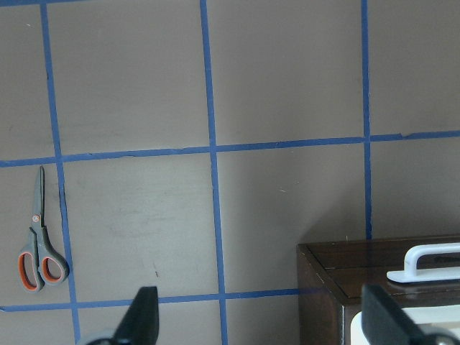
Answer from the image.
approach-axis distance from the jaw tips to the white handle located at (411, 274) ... 19.7 cm
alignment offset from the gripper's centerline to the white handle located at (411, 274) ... right: 18.5 cm; down: 7.5 cm
